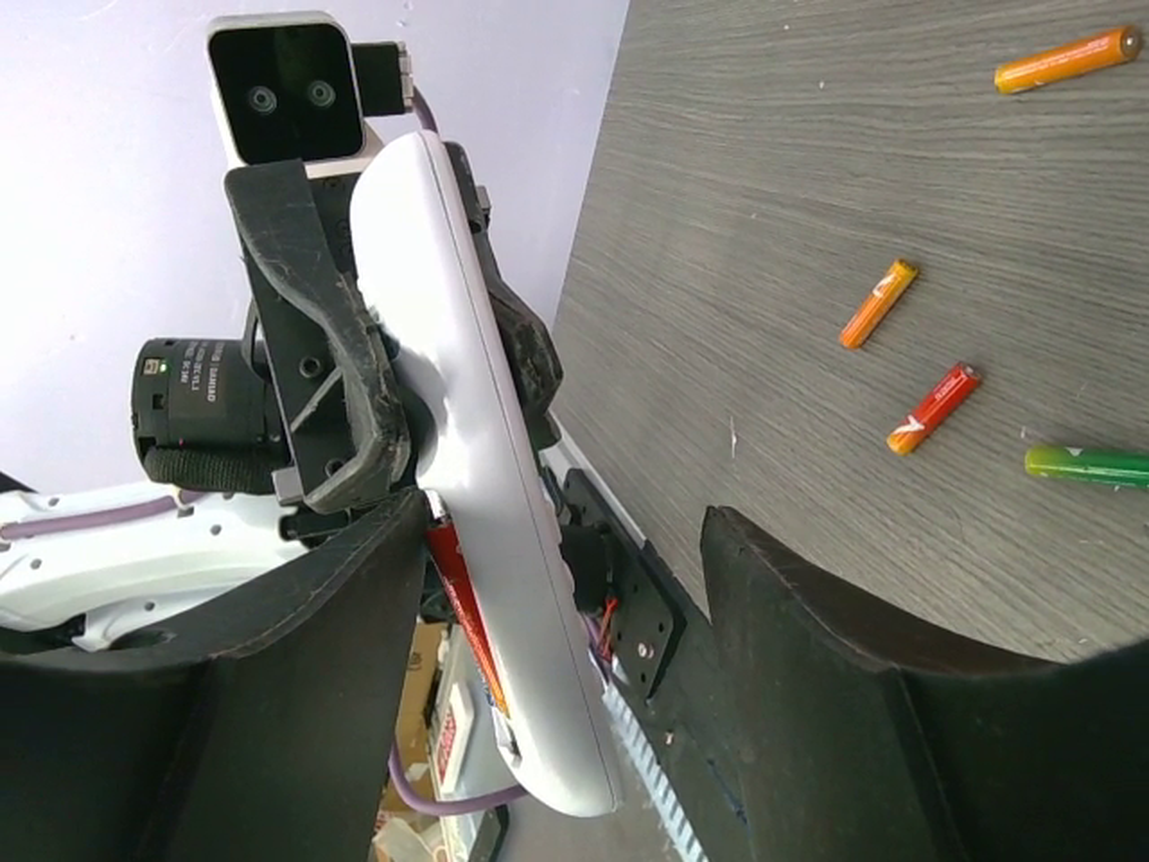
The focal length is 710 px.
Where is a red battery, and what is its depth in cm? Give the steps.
Location: (956, 387)
Endpoints: (893, 449), (971, 371)
Span in pixels = √((971 - 893)² + (449 - 371)²) = 110 px
True span ≈ 4.2 cm
Distance from the camera = focal length × true span / span in pixels = 710 × 4.2 / 110 = 27.1 cm
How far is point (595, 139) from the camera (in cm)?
66.2
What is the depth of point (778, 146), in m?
0.377
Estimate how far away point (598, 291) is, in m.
0.579
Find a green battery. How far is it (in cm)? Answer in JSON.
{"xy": [1054, 462], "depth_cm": 22.1}
